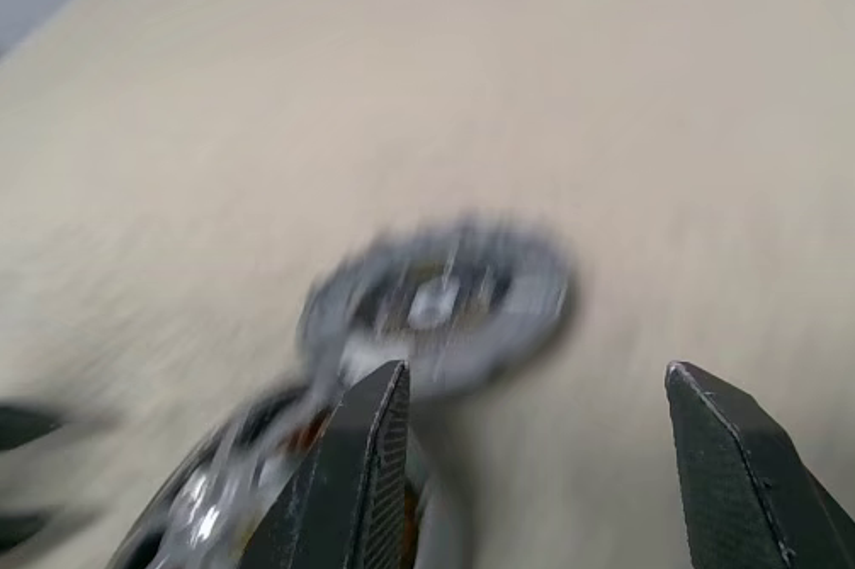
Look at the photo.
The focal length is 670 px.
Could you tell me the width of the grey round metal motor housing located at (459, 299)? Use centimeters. ~8.6 centimeters.
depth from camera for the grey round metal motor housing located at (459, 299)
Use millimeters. ~210 millimeters.
